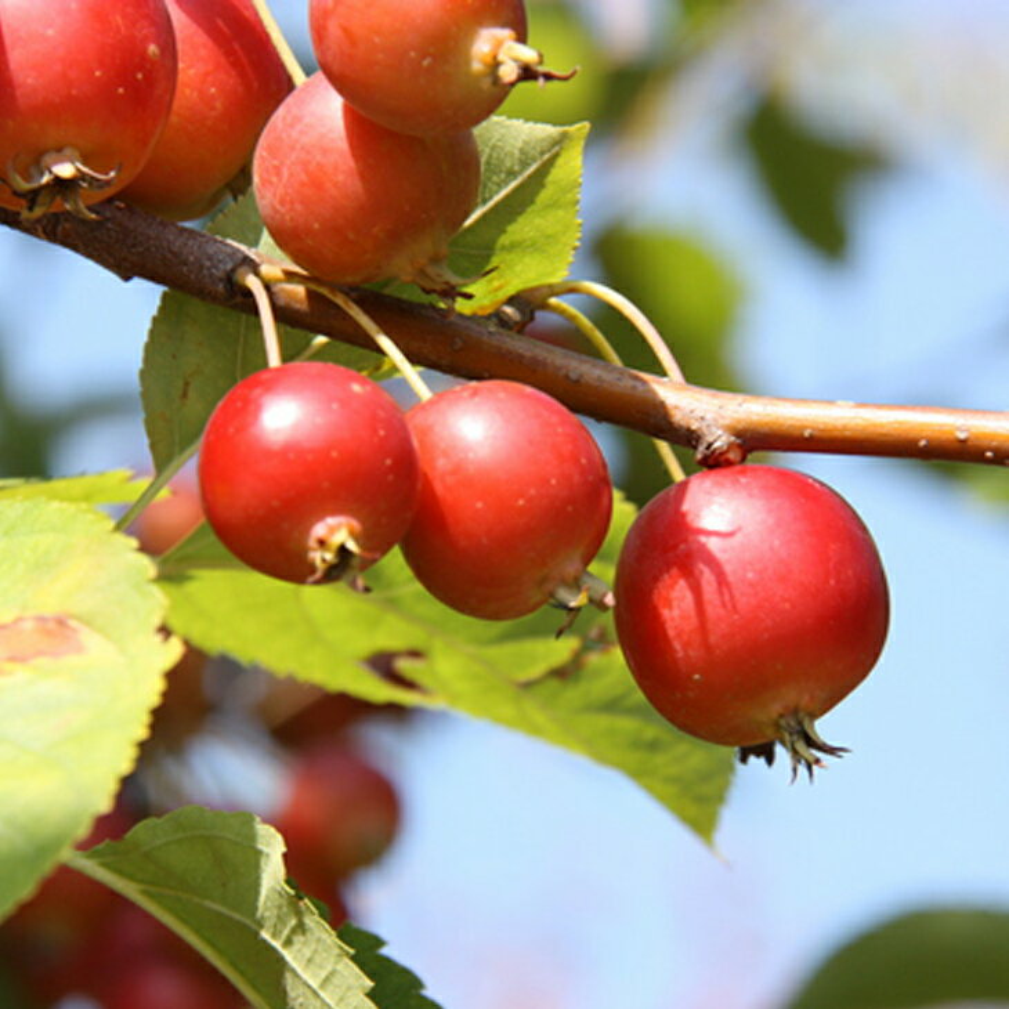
Before I do anything, I need to know how wide the red crabapple at (749, 608) is. Use centimeters. Reply in plain English.
Something like 2.8 cm.
What's the camera depth reading for the fruit calyx at (795, 745)? Use centimeters. Reply in plain English.
Roughly 22.5 cm from the viewpoint.
Not the pixel distance, the real one: how far is the fruit stem at (617, 361) from the fruit calyx at (795, 745)? Use centimeters. Reply in plain English.
4.5 cm
